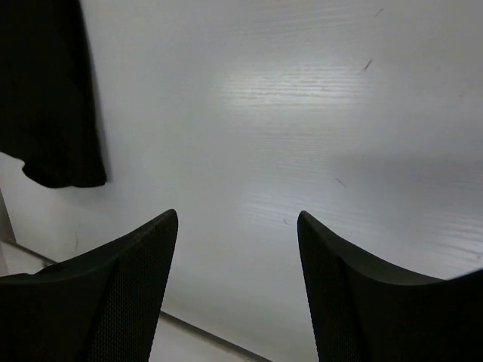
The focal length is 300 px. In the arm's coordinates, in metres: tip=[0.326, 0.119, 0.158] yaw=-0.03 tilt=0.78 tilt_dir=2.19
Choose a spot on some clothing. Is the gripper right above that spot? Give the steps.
Clothing: at (47, 109)
Going straight down, the gripper lands at: (324, 162)
Gap right in the picture ≈ -0.418 m
Gap up in the picture ≈ 0.040 m
Picture right, in the arm's axes = (cos(yaw), sin(yaw)) = (cos(-0.03), sin(-0.03)) = (1.000, -0.030)
Picture up, in the arm's axes = (-sin(yaw), cos(yaw)) = (0.030, 1.000)
Move = gap right · picture right + gap up · picture up = -0.418 · (1.000, -0.030) + 0.040 · (0.030, 1.000) = (-0.417, 0.053) m
Target = tip + move = (0.326, 0.119) + (-0.417, 0.053) = (-0.091, 0.172) m
Length of the move = √((-0.417)² + 0.053²) = 0.420 m
Lined up (within 0.02 m)? 0.420 ≥ 0.02, so no
